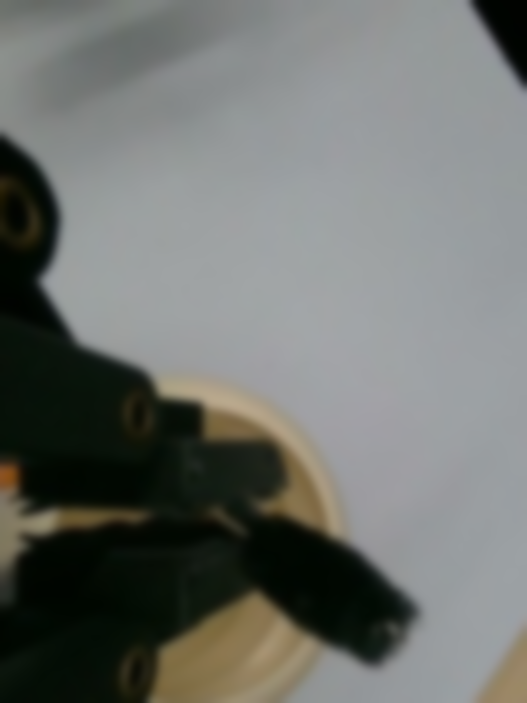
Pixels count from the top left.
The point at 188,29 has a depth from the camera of 33.5 cm.
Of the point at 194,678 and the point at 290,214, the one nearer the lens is the point at 194,678.
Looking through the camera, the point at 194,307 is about 29.0 cm away.
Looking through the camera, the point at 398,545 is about 29.5 cm away.
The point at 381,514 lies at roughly 29.6 cm from the camera.
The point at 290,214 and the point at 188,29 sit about 10.3 cm from each other.
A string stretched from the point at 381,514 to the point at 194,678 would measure 14.1 cm.
